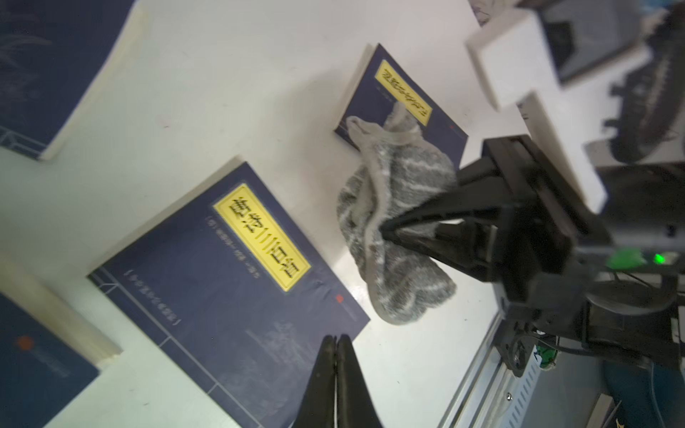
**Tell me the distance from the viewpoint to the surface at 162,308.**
About 180mm.

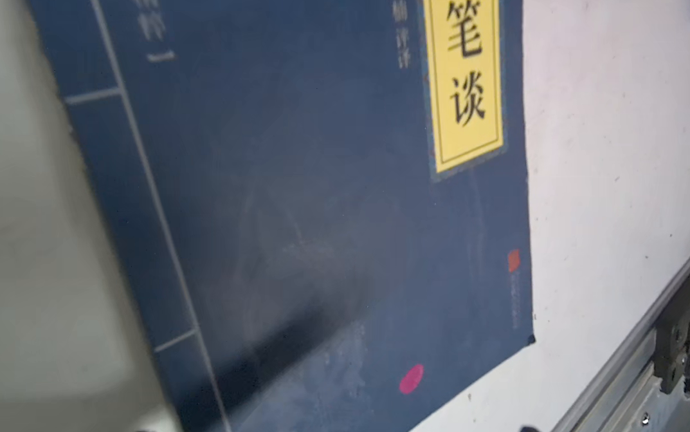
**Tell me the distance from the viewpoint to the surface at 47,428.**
About 93mm.

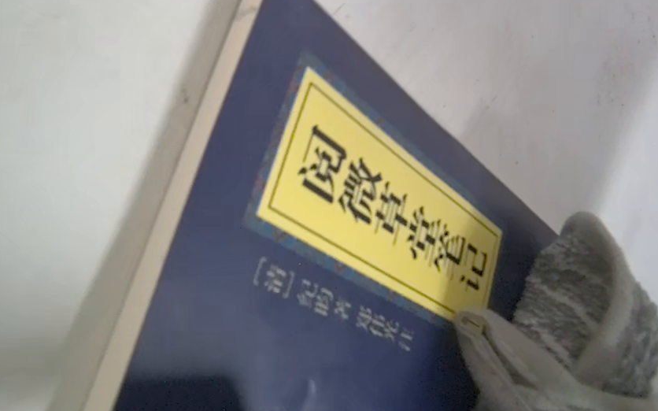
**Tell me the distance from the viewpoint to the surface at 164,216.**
About 89mm.

